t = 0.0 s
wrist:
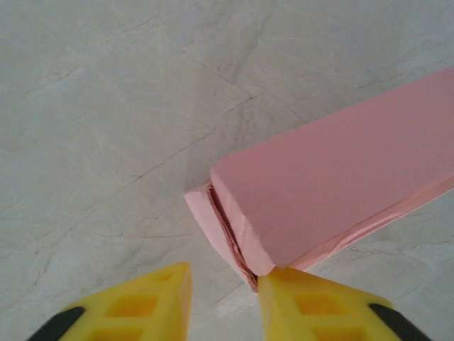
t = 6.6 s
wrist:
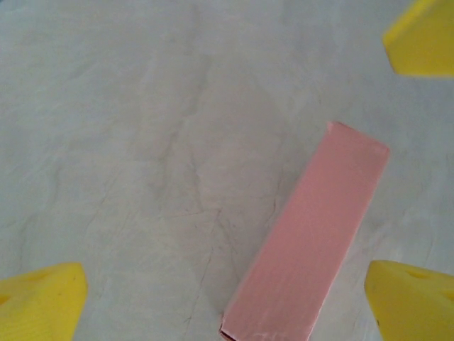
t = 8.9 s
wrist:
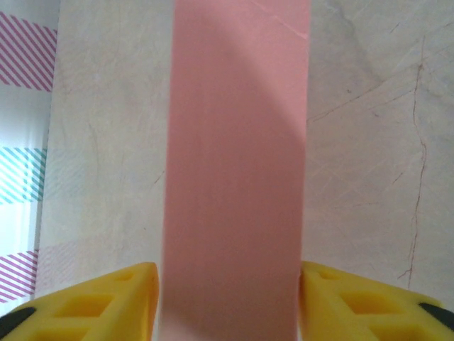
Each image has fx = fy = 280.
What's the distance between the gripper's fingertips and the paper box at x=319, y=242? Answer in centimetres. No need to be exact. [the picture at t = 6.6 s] 9cm.
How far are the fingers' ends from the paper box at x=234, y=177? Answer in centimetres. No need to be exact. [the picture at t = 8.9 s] 4cm.
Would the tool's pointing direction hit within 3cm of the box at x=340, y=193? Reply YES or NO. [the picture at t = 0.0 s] NO.
